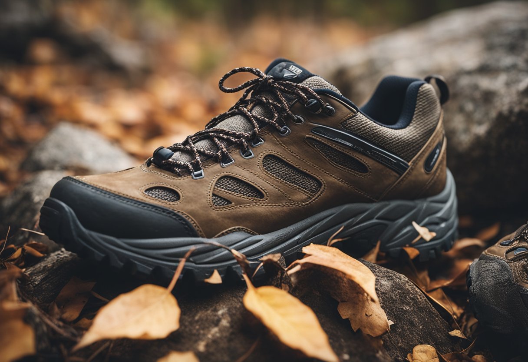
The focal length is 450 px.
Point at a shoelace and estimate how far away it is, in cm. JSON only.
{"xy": [243, 109], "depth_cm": 34.0}
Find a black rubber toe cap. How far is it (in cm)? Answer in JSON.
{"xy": [120, 212], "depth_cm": 29.0}
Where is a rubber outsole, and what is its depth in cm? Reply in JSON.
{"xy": [255, 246], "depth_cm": 31.7}
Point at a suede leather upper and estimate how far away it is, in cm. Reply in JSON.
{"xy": [249, 213], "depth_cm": 32.1}
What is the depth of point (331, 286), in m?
0.30
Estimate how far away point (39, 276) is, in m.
0.31
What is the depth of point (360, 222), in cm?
35.8
